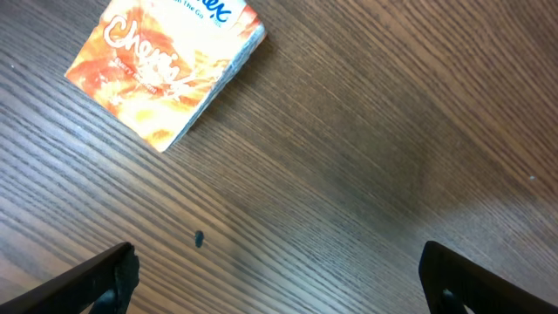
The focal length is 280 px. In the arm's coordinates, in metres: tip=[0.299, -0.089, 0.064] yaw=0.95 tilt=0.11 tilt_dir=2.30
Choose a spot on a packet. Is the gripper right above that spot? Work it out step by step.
Packet: pixel (167, 48)
Where the gripper would land: (275, 171)
Error right in the image ≈ -0.045 m
Error up in the image ≈ 0.066 m
Image right, in the arm's axes = (cos(yaw), sin(yaw)) = (cos(0.95), sin(0.95)) = (0.582, 0.813)
Image up, in the arm's axes = (-sin(yaw), cos(yaw)) = (-0.813, 0.582)
Move = error right · image right + error up · image up = -0.045 · (0.582, 0.813) + 0.066 · (-0.813, 0.582) = (-0.080, 0.002) m
New position = tip + move = (0.299, -0.089) + (-0.080, 0.002) = (0.219, -0.087) m
Distance to move = √((-0.080)² + 0.002²) = 0.080 m
Lined up (within 0.02 m)? 0.080 ≥ 0.02, so no
